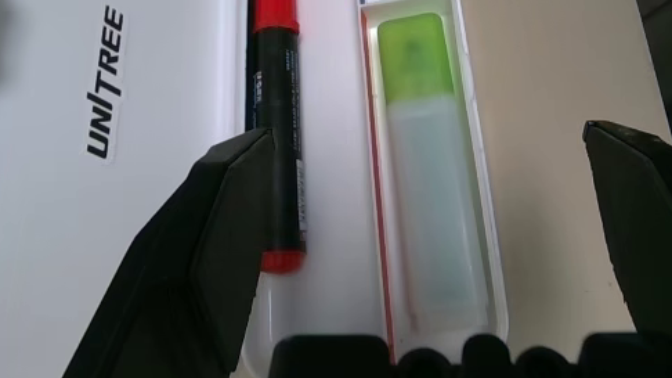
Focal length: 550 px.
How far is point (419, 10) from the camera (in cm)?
22.6
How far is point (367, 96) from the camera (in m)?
0.21
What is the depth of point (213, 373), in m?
0.09
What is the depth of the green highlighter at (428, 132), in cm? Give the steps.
True span ≈ 11.9 cm
Edge pixels: (415, 15), (451, 330)
Span in the image = √((451 - 415)² + (330 - 15)²) = 317 px
Depth = focal length · true span / span in the image = 550 · 11.9 / 317 = 20.6 cm
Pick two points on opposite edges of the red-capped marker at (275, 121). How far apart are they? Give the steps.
True span ≈ 1.6 cm
Edge pixels: (254, 122), (299, 120)
Span in the image = √((299 - 254)² + (122 - 120)²) = 45 px
